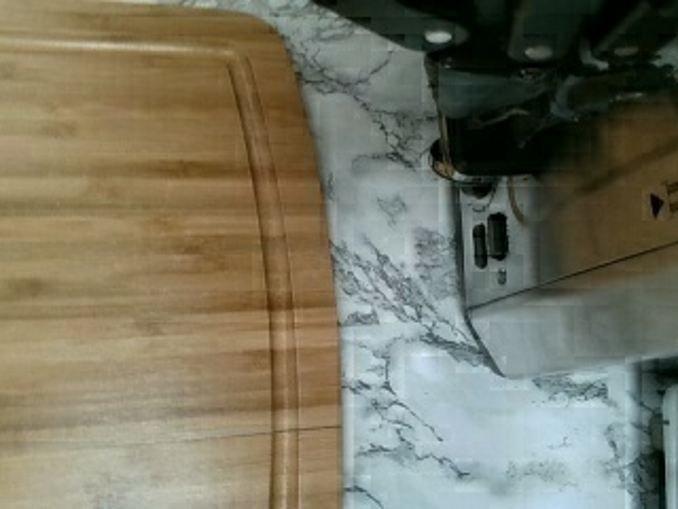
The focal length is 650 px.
Distance of the spot at (513, 463) from the lens in centimeters? A rough figure will do. Answer: 27cm
Give the depth of the spot at (215, 117) relative to the camera. (Unit: centimeters) A rough figure will do. Answer: 26cm
Estimate the camera's range to the spot at (5, 476). (Unit: centimeters) A rough figure will do. Answer: 22cm
How far is the spot at (62, 283) from where the picture was taken in centimeters? A rough figure will do. Answer: 24cm
Depth of the spot at (251, 440) from the viewer in centimeters? A rough figure will do. Answer: 24cm
How far is the spot at (70, 34) from where the picture was taken in centimeters? A rough figure will do. Answer: 25cm
I want to know how far the spot at (628, 130) is from the camera. (Unit: centimeters) A rough figure will do. Answer: 15cm
The spot at (215, 117) from the spot at (628, 130), distance in centimeters? A rough figure will do. Answer: 16cm
